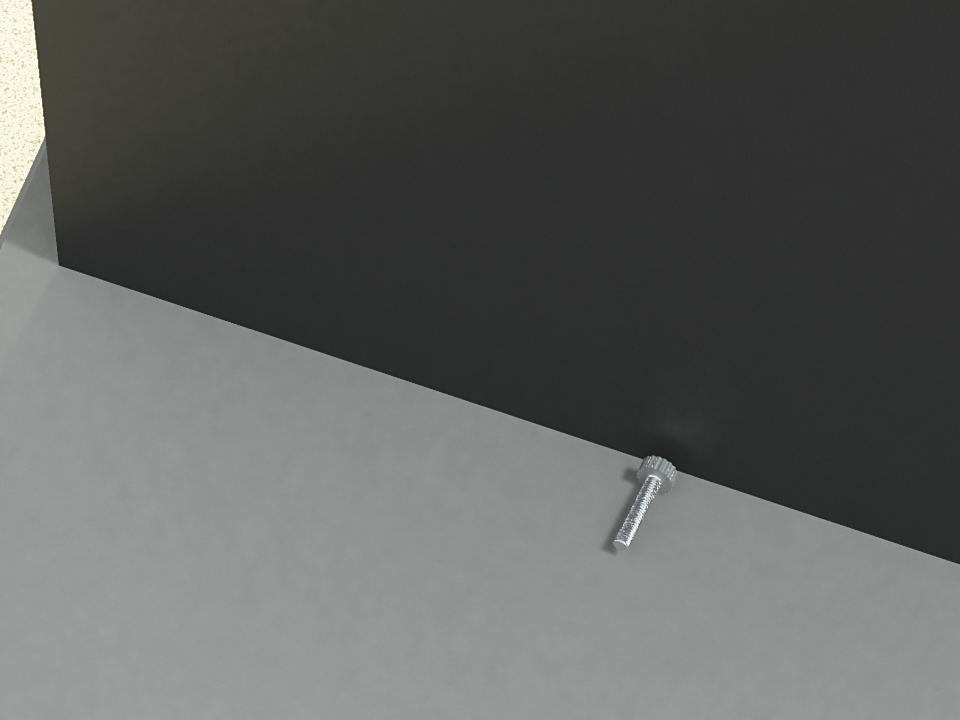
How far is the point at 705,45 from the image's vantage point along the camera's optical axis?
0.647 meters

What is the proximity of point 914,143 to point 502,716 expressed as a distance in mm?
133

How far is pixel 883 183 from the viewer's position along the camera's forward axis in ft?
2.152

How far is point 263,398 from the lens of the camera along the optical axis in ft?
2.452

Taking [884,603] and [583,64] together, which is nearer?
[583,64]

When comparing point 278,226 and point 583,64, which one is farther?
point 278,226

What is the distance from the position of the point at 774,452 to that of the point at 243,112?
114 millimetres

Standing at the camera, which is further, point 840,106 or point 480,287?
point 480,287

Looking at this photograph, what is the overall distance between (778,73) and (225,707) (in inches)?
6.09

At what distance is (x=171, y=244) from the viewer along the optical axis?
0.746 meters

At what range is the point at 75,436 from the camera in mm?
741

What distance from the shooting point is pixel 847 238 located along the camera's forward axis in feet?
2.198

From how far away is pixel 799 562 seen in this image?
72.7 cm

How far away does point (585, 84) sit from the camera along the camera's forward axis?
0.666m

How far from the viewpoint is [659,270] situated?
696 mm

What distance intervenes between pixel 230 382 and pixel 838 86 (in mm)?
157

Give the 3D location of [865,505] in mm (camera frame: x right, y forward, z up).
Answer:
(70, 725, -26)

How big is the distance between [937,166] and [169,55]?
142 mm

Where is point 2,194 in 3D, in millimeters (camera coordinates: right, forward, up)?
(-189, 1580, 66)

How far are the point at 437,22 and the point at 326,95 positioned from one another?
34 mm

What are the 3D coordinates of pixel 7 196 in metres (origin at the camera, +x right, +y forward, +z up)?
(-0.187, 1.579, 0.065)
